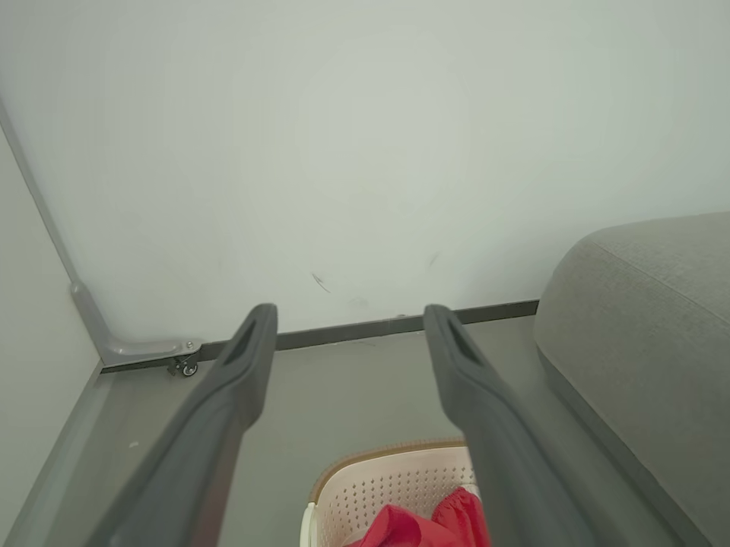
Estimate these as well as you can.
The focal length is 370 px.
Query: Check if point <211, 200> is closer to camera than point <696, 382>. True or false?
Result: False
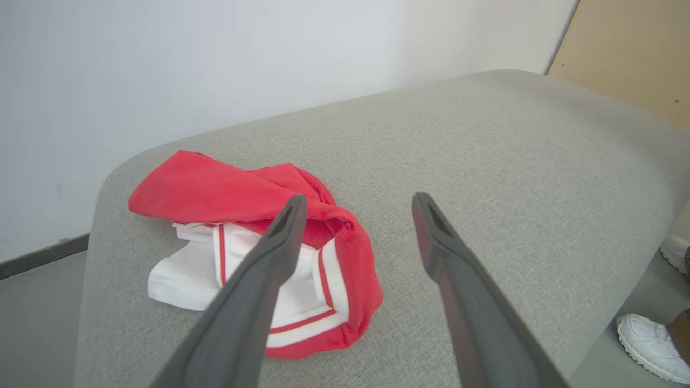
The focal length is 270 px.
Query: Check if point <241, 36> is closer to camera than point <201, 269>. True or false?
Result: False
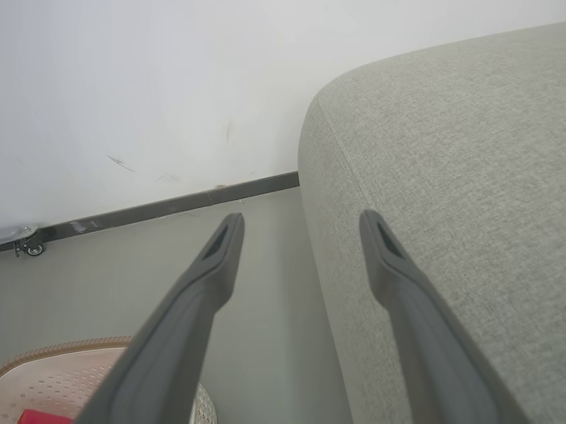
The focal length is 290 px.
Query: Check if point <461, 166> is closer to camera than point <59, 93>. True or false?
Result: True
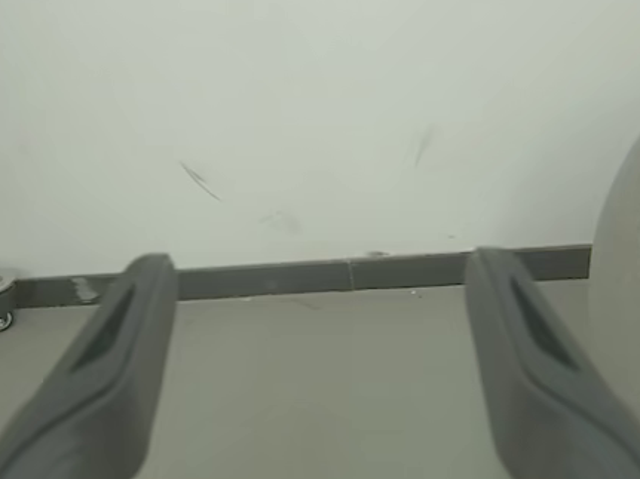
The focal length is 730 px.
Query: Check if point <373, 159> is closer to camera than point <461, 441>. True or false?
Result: False
